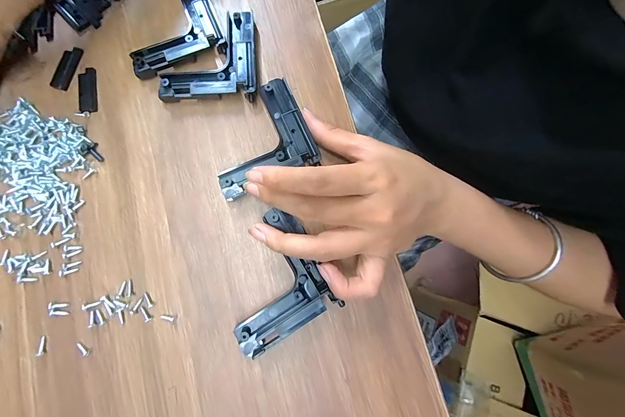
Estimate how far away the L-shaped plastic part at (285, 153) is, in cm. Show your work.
Opposite edges: (220, 188), (315, 142)
Actual size ≈ 7.9 cm
Apparent size = sqrt((315 - 220)^2 + (188 - 142)^2) = 106 px
Focal length ≈ 300 px
Distance = focal length * actual size / apparent size = 300 * 7.9 / 106 = 22.4 cm
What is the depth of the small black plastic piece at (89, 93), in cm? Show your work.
Opposite edges: (87, 67), (88, 114)
Actual size ≈ 3.6 cm
Apparent size = sqrt((88 - 87)^2 + (114 - 67)^2) = 47 px
Distance = focal length * actual size / apparent size = 300 * 3.6 / 47 = 23.0 cm
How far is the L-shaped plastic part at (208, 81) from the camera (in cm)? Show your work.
Opposite edges: (160, 75), (257, 75)
Actual size ≈ 7.6 cm
Apparent size = 257 - 160 = 97 px
Distance = focal length * actual size / apparent size = 300 * 7.6 / 97 = 23.5 cm
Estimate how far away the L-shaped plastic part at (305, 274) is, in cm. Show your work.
Opposite edges: (264, 214), (322, 313)
Actual size ≈ 7.8 cm
Apparent size = sqrt((322 - 264)^2 + (313 - 214)^2) = 115 px
Distance = focal length * actual size / apparent size = 300 * 7.8 / 115 = 20.3 cm
